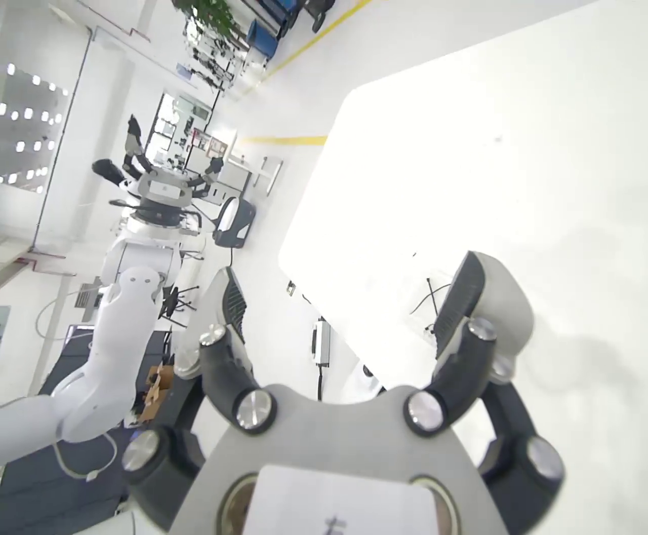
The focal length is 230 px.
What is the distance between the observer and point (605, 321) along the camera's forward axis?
212mm

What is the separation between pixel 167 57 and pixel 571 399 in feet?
24.06

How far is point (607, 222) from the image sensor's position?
0.745ft

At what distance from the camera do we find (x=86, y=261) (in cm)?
498.2

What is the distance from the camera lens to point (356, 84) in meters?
1.95

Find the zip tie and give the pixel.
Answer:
(429,299)

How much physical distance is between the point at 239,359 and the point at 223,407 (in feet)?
0.05

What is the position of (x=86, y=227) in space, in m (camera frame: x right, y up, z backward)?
(-5.590, 0.487, -4.906)

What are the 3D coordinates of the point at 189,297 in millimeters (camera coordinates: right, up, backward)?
(-2883, -886, -4199)

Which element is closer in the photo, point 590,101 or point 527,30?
point 590,101

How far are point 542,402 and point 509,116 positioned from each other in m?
0.36

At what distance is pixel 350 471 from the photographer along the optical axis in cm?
4.9

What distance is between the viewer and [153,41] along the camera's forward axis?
14.993 ft

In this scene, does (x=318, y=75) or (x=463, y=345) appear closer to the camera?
(x=463, y=345)

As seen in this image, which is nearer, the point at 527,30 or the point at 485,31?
the point at 527,30

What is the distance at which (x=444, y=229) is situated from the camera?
353mm

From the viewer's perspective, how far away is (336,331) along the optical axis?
463 millimetres

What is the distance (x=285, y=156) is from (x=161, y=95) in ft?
15.11
